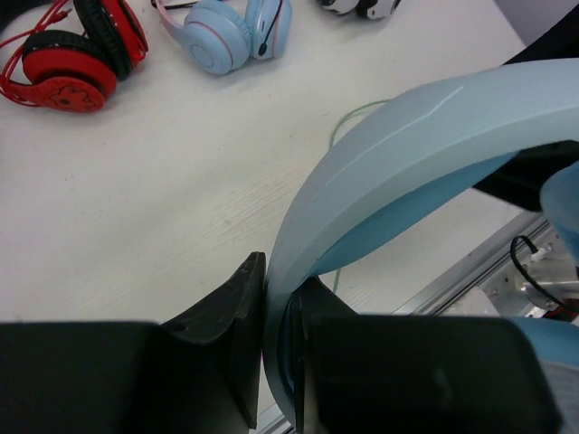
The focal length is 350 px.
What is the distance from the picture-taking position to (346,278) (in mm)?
452

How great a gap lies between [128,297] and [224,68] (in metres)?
0.293

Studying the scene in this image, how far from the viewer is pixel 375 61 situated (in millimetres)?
527

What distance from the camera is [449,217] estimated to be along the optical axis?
502mm

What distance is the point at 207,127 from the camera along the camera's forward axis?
0.450 meters

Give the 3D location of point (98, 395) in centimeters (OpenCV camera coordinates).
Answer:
(-1.6, 1.5, 3.0)

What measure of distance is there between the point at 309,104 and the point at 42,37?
1.005ft

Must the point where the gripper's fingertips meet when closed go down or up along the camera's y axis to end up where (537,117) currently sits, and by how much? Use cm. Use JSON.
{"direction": "up", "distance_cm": 3.7}

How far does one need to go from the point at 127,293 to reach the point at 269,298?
0.340 meters

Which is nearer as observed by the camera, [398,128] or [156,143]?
[398,128]

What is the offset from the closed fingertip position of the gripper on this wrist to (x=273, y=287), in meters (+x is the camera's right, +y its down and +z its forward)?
(0.000, 0.003, -0.044)

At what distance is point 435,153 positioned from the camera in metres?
0.074

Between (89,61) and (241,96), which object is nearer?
(89,61)

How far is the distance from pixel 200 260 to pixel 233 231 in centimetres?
5.3

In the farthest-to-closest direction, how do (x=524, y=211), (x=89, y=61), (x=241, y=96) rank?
(x=524, y=211) > (x=241, y=96) > (x=89, y=61)

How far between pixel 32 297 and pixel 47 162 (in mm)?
151

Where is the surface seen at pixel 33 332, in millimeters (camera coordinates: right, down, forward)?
(-25, 11, 33)

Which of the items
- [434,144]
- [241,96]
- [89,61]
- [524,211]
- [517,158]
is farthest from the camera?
[524,211]

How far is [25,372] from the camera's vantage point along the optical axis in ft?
0.101

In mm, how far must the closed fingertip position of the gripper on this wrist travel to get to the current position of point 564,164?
146

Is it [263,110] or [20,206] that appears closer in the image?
[20,206]

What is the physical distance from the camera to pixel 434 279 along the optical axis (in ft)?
1.569

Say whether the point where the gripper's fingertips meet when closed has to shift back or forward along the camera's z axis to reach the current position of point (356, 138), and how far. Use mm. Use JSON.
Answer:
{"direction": "back", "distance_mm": 55}

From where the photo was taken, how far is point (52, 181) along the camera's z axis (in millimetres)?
398

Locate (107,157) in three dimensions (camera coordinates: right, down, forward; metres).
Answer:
(-0.219, -0.076, 0.416)

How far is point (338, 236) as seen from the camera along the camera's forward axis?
3.55 inches

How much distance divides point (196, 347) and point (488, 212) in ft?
1.853
